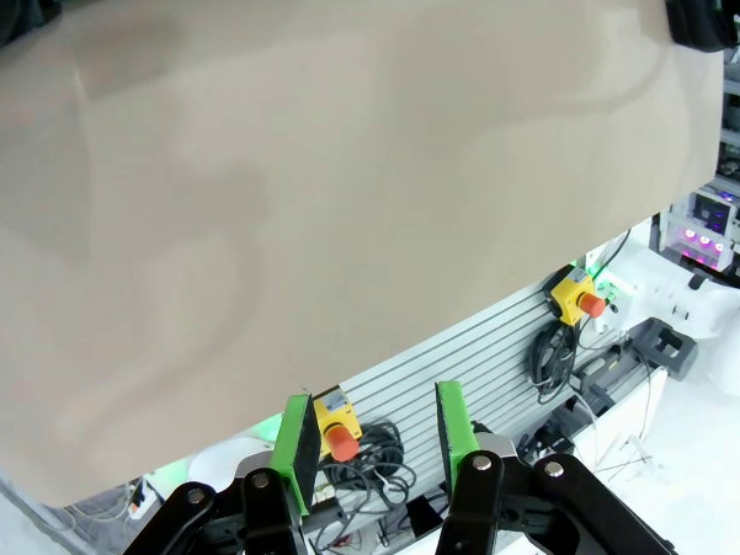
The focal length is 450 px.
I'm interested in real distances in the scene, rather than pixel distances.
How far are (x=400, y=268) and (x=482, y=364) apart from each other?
0.424 metres

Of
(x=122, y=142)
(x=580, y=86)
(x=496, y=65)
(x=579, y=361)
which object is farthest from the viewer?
(x=579, y=361)

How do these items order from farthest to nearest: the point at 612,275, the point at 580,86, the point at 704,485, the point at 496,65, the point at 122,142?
the point at 704,485
the point at 612,275
the point at 580,86
the point at 496,65
the point at 122,142

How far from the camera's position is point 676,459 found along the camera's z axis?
1.519 meters

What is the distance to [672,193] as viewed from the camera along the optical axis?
625 mm

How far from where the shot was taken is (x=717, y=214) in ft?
7.024

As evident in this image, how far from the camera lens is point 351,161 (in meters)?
0.357

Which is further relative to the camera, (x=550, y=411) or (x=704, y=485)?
(x=704, y=485)

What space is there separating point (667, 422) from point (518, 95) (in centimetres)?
211.0

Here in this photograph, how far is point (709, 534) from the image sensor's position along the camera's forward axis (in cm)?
117.7

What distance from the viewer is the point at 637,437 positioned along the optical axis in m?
1.118

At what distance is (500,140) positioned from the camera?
41.6cm

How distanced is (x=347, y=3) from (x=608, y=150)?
1.257 ft

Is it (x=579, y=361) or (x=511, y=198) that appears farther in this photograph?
(x=579, y=361)

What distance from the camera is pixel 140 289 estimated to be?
317mm

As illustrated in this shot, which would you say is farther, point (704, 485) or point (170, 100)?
point (704, 485)

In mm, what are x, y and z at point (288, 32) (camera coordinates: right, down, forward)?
(-59, -179, 289)

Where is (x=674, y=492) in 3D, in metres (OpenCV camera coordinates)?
(1.250, 0.874, 1.377)

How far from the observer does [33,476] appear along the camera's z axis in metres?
0.323

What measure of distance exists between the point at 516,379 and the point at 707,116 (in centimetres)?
63.6

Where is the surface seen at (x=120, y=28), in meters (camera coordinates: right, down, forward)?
(-0.167, -0.168, 0.233)

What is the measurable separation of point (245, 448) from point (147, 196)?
1.347ft

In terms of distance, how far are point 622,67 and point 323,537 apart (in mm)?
941
